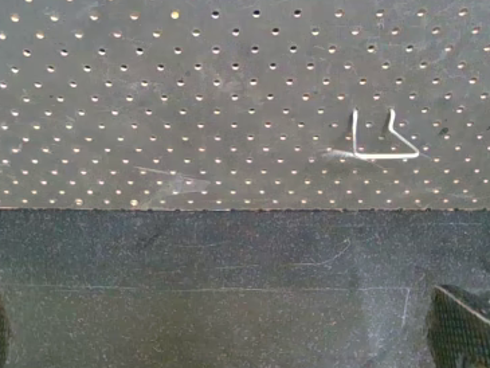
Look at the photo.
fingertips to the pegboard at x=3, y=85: 28.0 centimetres
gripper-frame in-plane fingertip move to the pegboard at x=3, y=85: left: 16.4 centimetres; down: 2.2 centimetres
